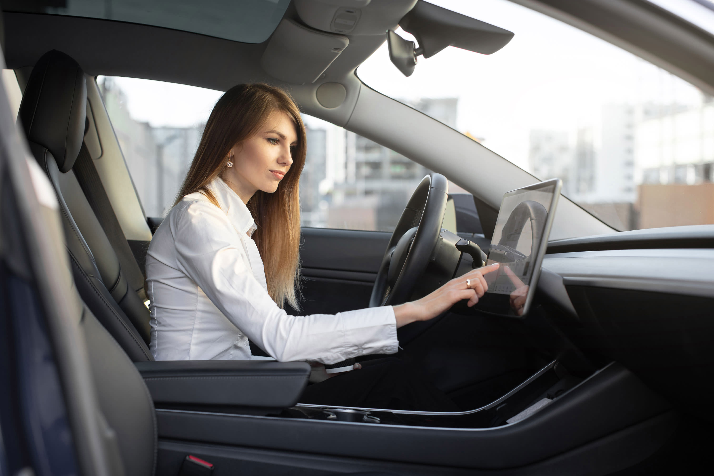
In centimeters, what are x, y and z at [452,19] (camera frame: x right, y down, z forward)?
(23, -54, 129)

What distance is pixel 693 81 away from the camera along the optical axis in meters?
0.82

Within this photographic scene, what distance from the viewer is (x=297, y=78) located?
1.87 metres

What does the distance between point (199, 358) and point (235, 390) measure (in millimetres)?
286

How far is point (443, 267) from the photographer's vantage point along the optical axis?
1327 mm

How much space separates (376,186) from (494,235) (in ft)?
3.88

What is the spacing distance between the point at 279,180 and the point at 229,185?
0.13 m

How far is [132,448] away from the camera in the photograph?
657 mm

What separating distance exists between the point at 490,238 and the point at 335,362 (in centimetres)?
101

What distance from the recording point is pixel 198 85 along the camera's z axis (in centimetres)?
200

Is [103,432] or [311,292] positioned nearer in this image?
[103,432]

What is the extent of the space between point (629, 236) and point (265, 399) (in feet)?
2.70

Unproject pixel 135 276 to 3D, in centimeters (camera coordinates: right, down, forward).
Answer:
(-91, 16, 213)

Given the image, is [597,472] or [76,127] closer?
[597,472]

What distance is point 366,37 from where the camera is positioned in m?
1.56

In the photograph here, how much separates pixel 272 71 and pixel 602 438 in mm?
1512

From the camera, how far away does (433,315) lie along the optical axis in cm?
101

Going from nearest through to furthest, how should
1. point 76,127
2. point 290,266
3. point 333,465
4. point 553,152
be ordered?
point 333,465 < point 76,127 < point 290,266 < point 553,152

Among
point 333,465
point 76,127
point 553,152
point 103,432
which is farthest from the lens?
point 553,152

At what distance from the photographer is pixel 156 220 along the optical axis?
246cm

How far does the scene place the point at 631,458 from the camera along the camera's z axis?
1126mm

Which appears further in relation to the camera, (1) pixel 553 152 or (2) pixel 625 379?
(1) pixel 553 152

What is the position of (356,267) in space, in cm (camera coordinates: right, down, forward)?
(0, 13, 219)
